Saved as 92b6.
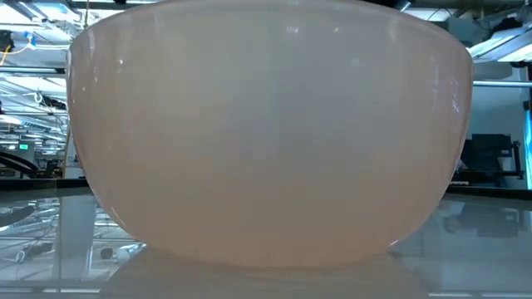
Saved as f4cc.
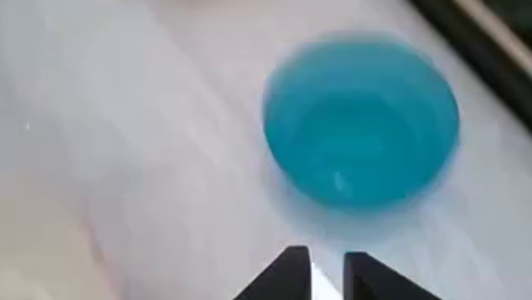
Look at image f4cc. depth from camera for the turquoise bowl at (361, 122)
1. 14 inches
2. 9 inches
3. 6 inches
1. 14 inches
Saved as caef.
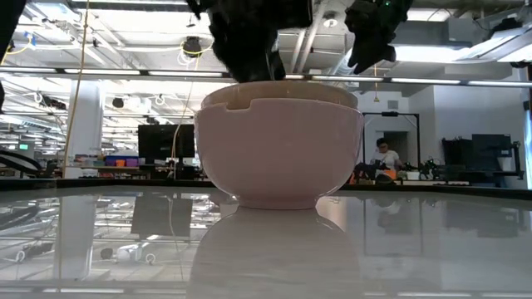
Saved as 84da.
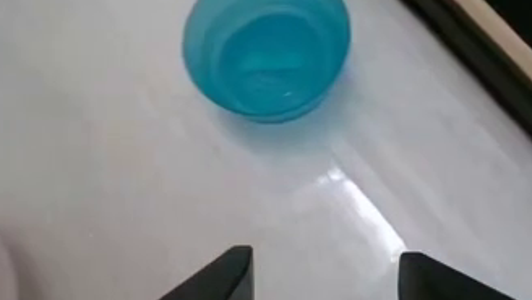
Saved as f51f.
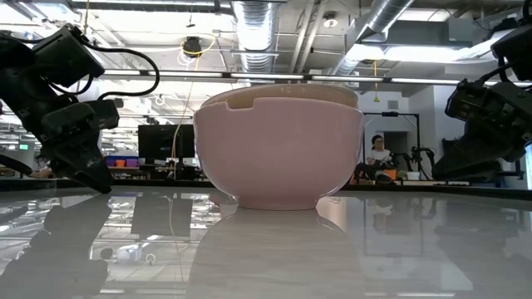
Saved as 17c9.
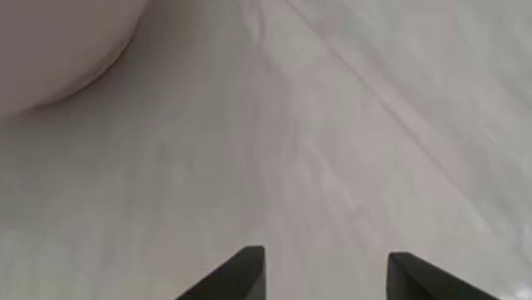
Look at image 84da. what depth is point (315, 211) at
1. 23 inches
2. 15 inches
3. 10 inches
2. 15 inches
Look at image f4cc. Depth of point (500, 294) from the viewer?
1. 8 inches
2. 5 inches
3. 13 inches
3. 13 inches
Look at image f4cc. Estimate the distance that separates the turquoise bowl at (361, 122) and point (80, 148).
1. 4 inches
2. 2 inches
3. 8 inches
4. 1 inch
3. 8 inches
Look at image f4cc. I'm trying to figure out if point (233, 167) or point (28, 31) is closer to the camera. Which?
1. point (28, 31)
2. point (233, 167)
2. point (233, 167)
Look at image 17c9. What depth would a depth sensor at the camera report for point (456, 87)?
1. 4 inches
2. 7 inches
2. 7 inches
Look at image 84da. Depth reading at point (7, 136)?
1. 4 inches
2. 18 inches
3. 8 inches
2. 18 inches
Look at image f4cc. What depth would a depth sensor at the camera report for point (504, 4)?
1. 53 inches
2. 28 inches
2. 28 inches
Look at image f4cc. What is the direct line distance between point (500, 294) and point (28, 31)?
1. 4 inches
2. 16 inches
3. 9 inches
2. 16 inches
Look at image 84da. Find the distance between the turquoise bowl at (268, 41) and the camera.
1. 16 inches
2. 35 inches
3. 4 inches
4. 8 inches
1. 16 inches
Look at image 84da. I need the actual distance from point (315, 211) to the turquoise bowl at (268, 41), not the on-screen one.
5 inches.
